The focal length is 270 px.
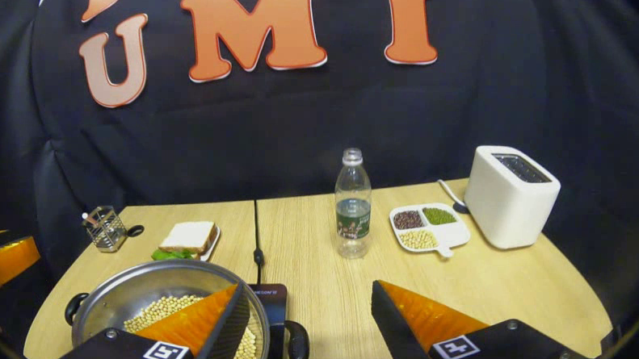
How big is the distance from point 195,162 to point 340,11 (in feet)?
2.033

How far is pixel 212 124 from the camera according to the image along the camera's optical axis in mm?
634

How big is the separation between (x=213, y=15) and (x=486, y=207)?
79.5cm

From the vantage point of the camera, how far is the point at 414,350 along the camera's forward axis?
0.243ft

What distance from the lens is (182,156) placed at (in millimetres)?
666

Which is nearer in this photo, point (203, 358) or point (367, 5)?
point (203, 358)

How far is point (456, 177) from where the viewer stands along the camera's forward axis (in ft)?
2.604

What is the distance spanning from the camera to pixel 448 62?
61.3cm

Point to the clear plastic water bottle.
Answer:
(352, 206)

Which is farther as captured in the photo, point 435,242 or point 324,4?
point 324,4

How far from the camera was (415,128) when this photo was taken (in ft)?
2.322

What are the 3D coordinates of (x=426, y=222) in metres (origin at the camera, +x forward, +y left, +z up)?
(0.510, -0.227, -0.103)

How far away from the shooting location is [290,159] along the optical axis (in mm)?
721

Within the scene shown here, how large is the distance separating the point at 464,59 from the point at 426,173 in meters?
0.433

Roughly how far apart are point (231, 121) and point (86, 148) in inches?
22.03

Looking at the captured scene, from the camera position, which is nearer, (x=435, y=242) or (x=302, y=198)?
(x=435, y=242)

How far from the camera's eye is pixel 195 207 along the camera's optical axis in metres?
0.656

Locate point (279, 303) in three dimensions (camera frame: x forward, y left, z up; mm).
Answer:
(308, 52, -190)
